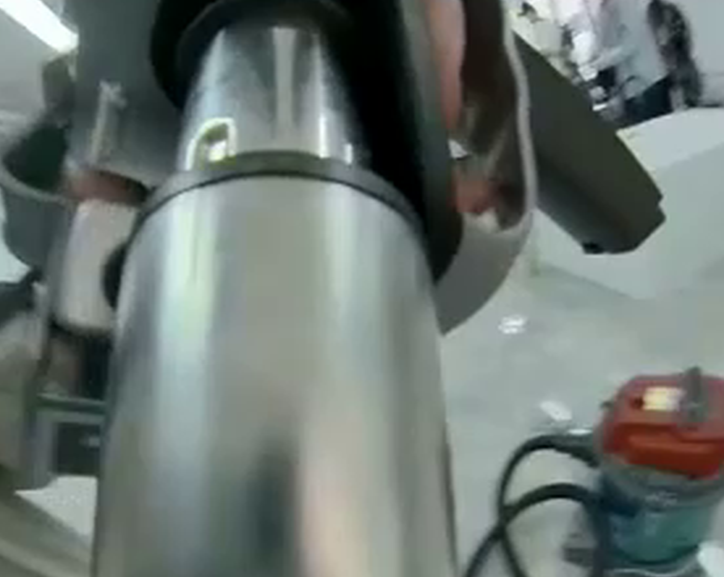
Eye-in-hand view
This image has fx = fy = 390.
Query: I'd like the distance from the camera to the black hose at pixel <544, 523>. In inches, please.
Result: 36.1 in
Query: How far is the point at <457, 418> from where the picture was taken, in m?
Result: 1.405 m
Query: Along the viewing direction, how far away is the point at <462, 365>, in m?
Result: 1.691 m
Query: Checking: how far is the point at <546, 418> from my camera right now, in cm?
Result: 126.9 cm
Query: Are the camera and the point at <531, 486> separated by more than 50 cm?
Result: Yep
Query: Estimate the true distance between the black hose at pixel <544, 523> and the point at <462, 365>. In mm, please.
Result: 823 mm
